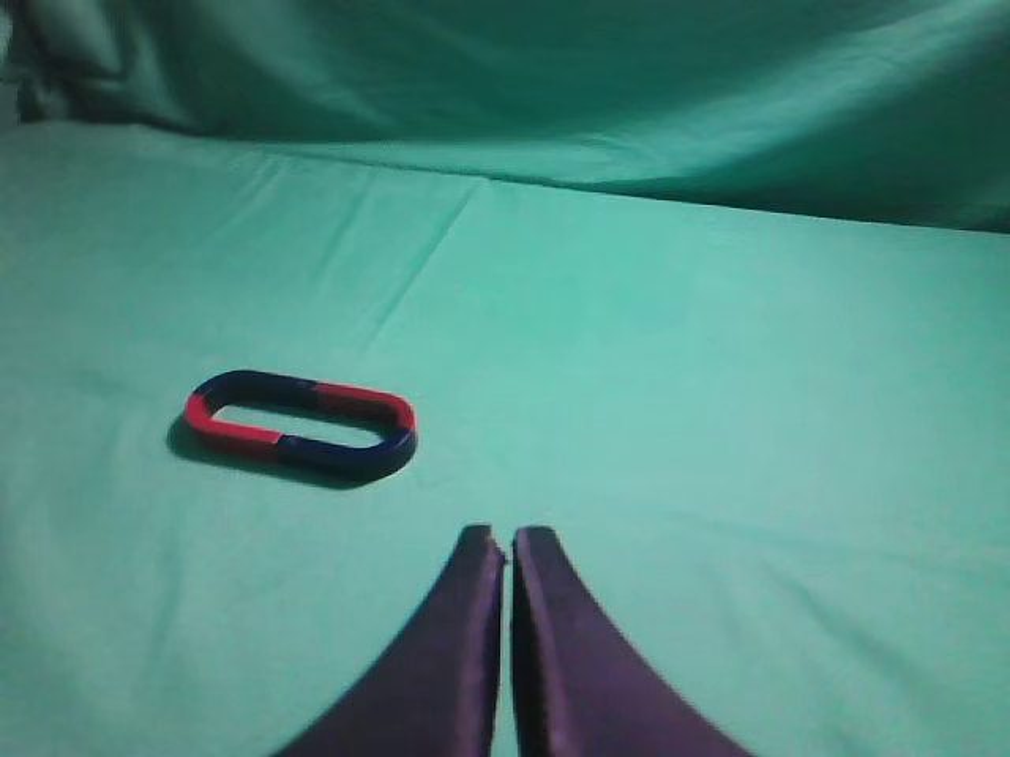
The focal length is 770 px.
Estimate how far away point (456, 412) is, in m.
0.511
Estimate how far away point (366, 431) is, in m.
0.498
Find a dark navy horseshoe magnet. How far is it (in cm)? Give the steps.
Pixel: (384, 410)
Edge pixels: (188, 399), (416, 445)
Size in pixels = √((416 - 188)² + (445 - 399)²) = 233 px
True size ≈ 15.4 cm
Depth = focal length × true size / size in pixels = 770 × 15.4 / 233 = 50.9 cm
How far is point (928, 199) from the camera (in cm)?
62.8
